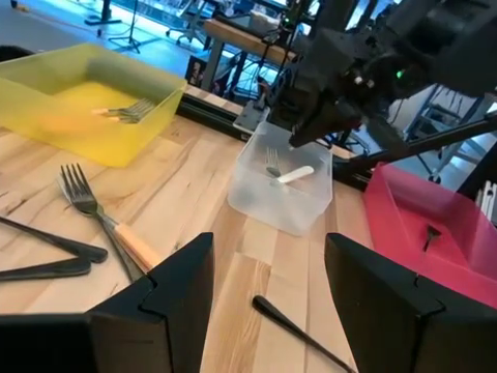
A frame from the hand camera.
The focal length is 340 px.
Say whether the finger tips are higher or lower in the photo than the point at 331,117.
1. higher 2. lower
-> 2.
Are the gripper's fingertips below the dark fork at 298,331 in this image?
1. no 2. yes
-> 1.
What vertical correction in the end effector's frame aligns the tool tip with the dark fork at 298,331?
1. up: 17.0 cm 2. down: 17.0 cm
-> 2.
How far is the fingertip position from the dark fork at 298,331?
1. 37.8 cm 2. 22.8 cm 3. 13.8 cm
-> 2.
